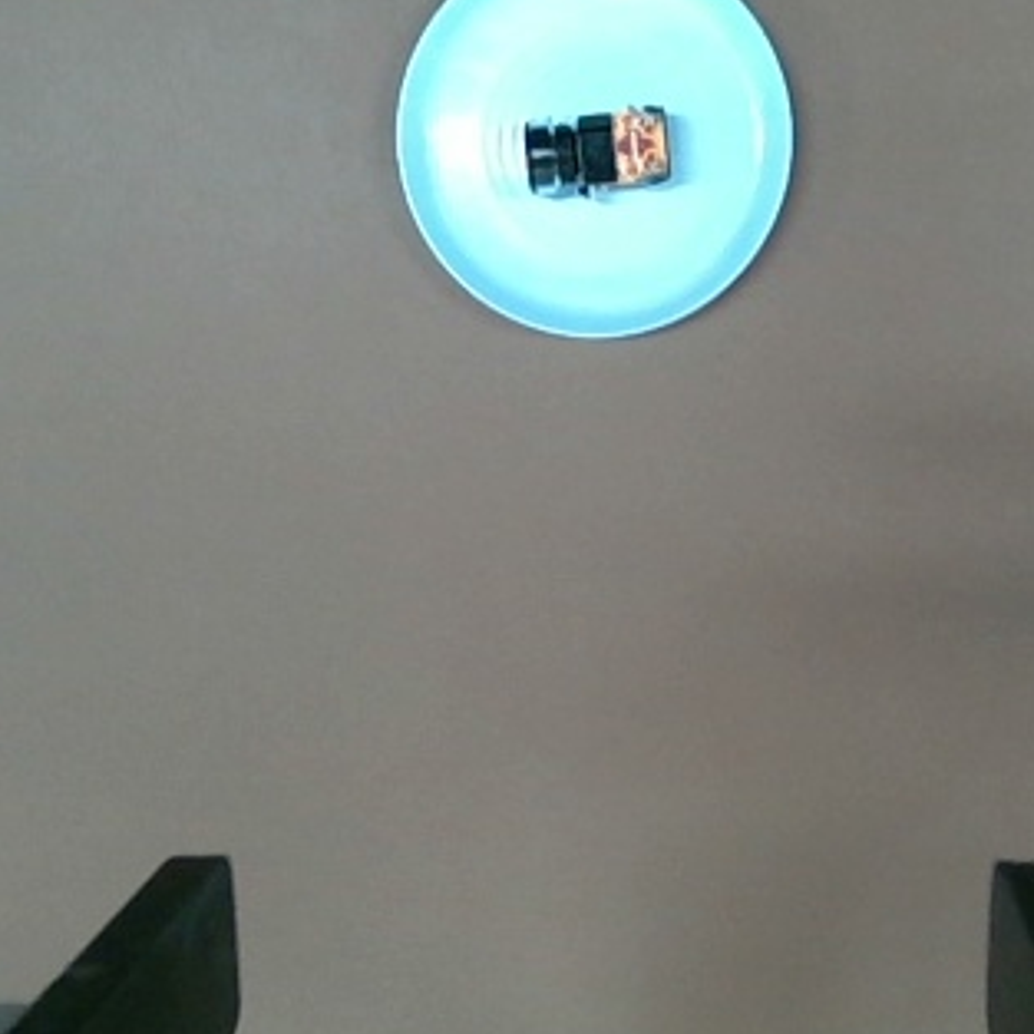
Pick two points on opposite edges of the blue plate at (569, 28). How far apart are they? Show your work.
Real size ≈ 18.6 cm
Opposite edges: (398, 135), (791, 135)
Size in the image = 791 − 398 = 393 px
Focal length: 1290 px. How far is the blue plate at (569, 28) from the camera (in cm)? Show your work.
Depth = focal length × real size / size in the image = 1290 × 18.6 / 393 = 61.1 cm
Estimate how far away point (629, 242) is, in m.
0.622
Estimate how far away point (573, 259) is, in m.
0.624
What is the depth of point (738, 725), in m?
0.667
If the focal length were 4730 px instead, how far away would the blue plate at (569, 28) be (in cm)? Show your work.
Depth = focal length × real size / size in the image = 4730 × 18.6 / 393 = 223.9 cm
